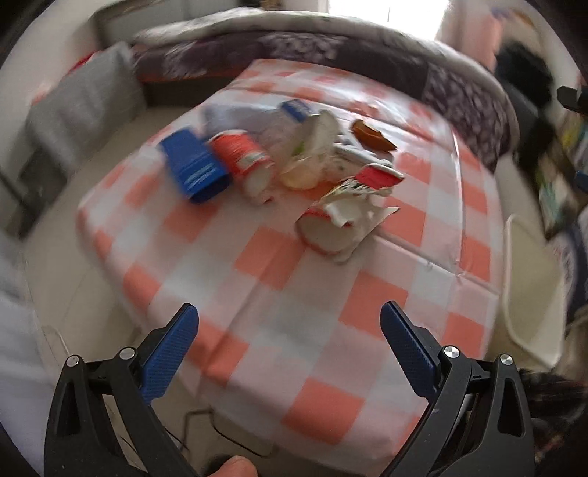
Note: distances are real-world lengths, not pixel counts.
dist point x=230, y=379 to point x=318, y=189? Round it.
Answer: 0.23 metres
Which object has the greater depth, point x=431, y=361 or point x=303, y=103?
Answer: It would be point x=303, y=103.
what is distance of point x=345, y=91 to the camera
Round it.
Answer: That's 0.40 metres.
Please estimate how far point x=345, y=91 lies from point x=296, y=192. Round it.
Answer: Around 0.32 metres, point to point.
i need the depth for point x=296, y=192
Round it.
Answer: That's 0.27 metres.
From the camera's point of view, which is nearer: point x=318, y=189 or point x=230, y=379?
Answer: Closer: point x=230, y=379
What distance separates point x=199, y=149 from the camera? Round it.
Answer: Close to 0.26 metres.
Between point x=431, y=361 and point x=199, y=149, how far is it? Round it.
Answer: Just about 0.31 metres.
